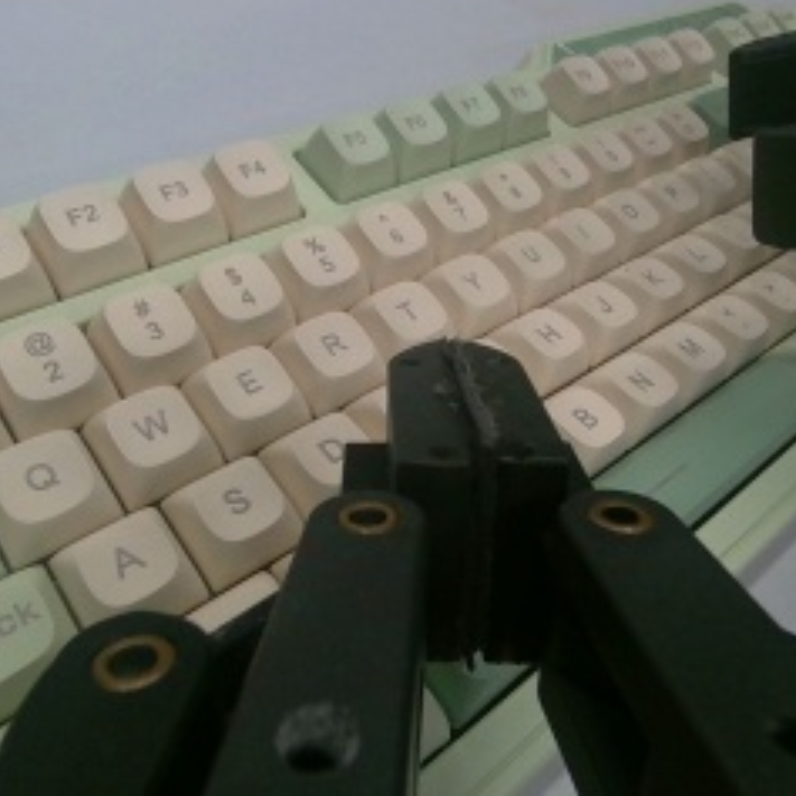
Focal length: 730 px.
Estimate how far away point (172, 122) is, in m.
0.227
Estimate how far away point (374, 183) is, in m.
0.172
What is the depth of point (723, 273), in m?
0.180
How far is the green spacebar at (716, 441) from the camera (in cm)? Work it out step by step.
True size ≈ 1.8 cm
Opposite edges: (692, 407), (745, 481)
Size in the image = sqrt((745 - 692)^2 + (481 - 407)^2) = 91 px
Depth = focal length * true size / size in the image = 730 * 1.8 / 91 = 14.4 cm
